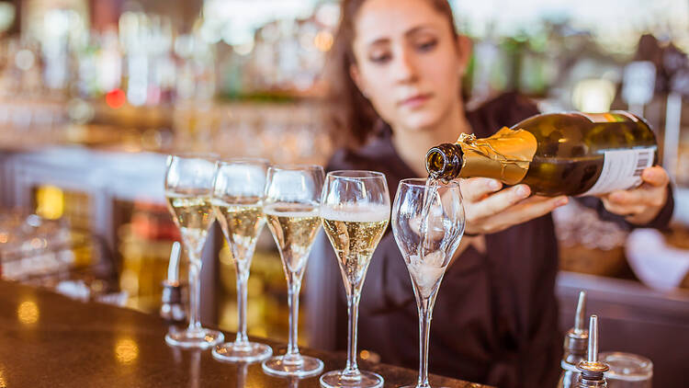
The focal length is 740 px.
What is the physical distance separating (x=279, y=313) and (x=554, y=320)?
5.28ft

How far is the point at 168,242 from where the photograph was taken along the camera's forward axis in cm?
333

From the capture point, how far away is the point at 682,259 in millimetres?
2182

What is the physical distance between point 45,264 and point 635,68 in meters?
2.44

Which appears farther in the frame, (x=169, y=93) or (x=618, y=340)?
(x=169, y=93)

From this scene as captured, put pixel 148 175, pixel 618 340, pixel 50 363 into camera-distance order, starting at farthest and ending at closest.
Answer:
1. pixel 148 175
2. pixel 618 340
3. pixel 50 363

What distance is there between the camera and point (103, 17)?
5.31m

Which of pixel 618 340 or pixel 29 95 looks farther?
pixel 29 95

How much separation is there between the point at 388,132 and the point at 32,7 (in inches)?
187

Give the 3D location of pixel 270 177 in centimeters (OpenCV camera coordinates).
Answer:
(-9, -2, 95)

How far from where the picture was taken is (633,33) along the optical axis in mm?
3578

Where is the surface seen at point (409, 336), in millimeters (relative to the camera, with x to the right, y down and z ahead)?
(146, 323, 1676)

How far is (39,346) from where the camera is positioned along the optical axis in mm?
1021

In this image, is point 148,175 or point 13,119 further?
point 13,119

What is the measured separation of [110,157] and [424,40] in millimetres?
2170

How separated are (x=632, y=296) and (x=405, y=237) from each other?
1.52 m

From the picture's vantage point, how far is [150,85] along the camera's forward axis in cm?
407

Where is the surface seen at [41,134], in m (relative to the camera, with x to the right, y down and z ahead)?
(-1.65, -0.32, 4.04)

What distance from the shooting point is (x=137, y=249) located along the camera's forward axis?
3369 millimetres

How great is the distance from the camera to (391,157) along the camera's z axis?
1685 mm

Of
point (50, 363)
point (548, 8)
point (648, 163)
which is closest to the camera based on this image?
point (50, 363)

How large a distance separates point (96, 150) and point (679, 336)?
8.96ft

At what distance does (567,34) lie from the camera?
3.52 metres
